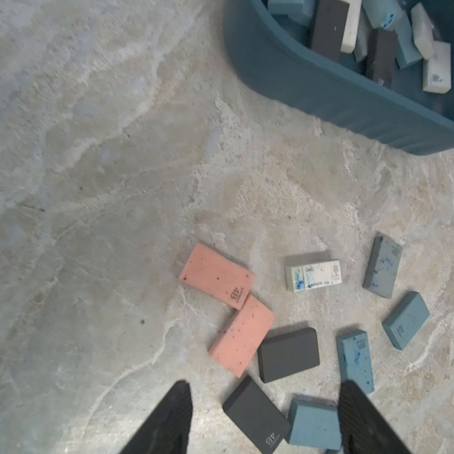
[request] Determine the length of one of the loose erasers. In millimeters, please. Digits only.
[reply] 46
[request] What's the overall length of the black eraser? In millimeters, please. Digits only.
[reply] 47
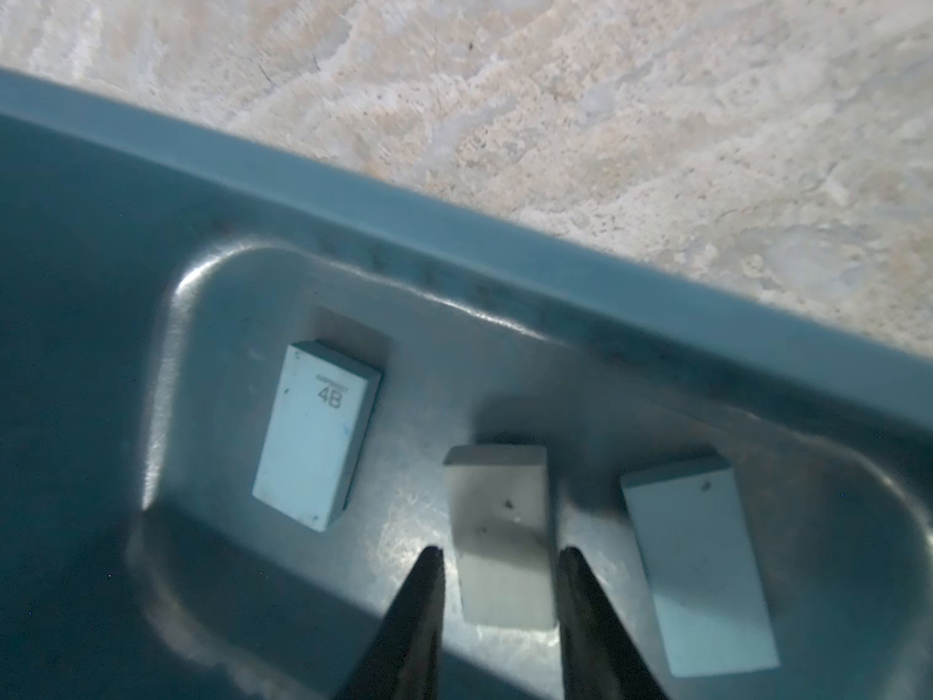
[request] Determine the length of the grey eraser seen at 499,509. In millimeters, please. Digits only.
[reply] 44
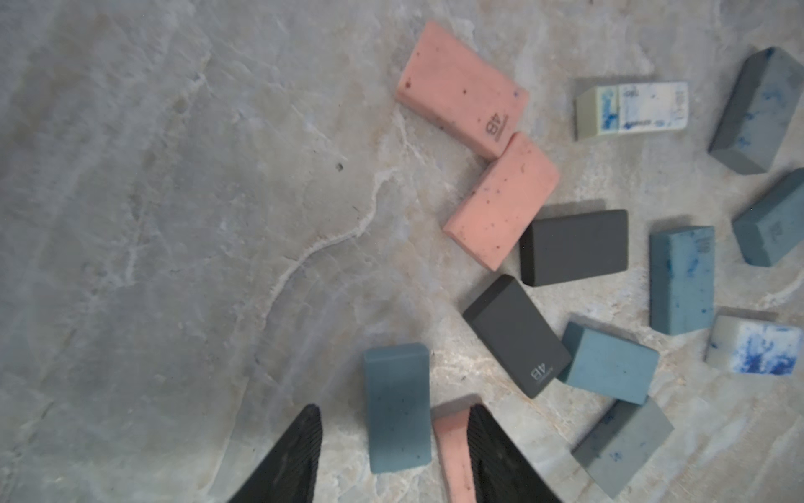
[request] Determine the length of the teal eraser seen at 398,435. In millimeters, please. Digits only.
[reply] 46
